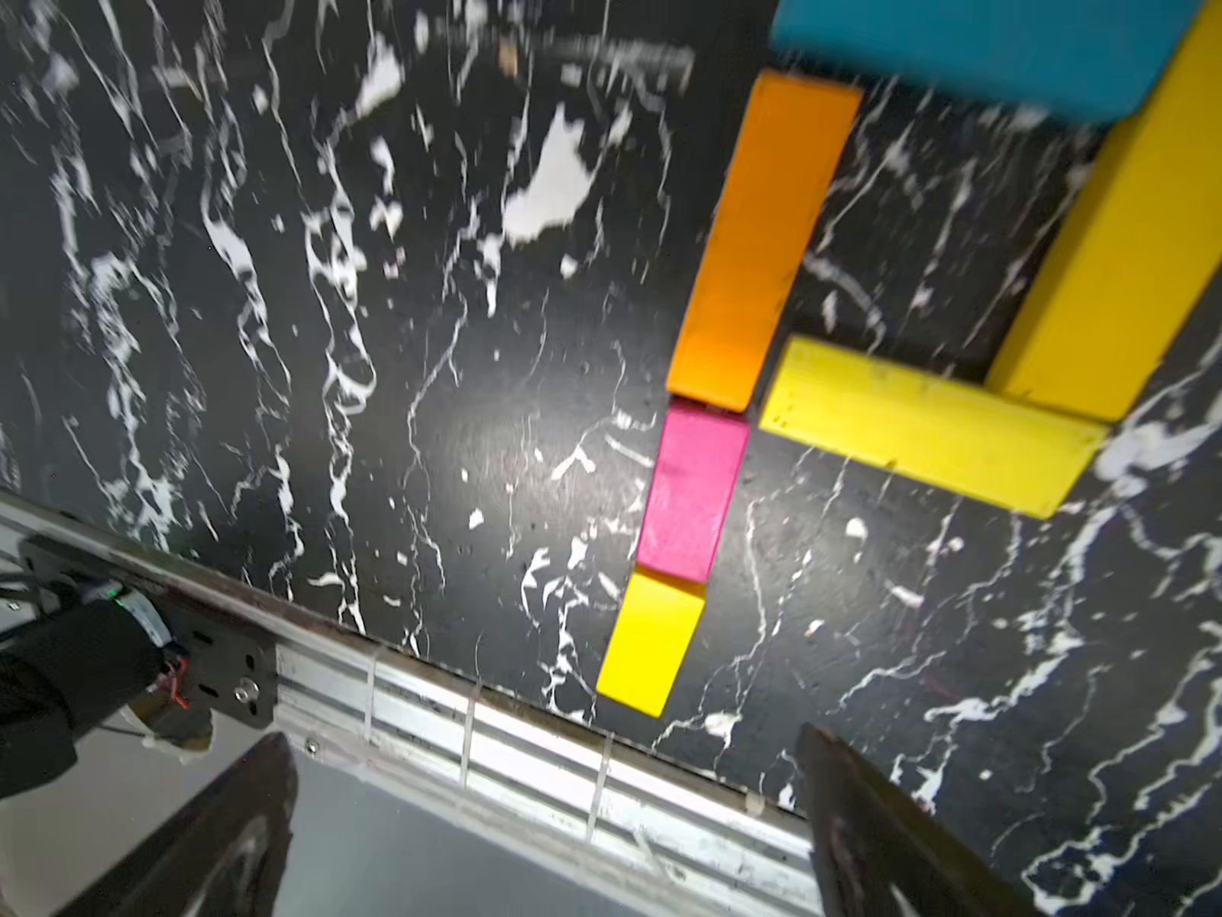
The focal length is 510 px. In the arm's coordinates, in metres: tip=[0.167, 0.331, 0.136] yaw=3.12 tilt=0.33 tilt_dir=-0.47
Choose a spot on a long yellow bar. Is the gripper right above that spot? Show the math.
Long yellow bar: pixel (1148, 213)
Where the gripper would land: (642, 512)
Offset right in the image ≈ 0.123 m
Offset up in the image ≈ 0.095 m
Image right, in the arm's axes = (cos(yaw), sin(yaw)) = (cos(3.12), sin(3.12)) = (-1.000, 0.022)
Image up, in the arm's axes = (-sin(yaw), cos(yaw)) = (-0.022, -1.000)
Move = offset right × image right + offset up × image up = 0.123 × (-1.000, 0.022) + 0.095 × (-0.022, -1.000) = (-0.125, -0.092) m
Goal = tip + move = (0.167, 0.331) + (-0.125, -0.092) = (0.042, 0.239) m
Length of the move = √((-0.125)² + (-0.092)²) = 0.155 m
Lined up (within 0.02 m)? 0.155 ≥ 0.02, so no
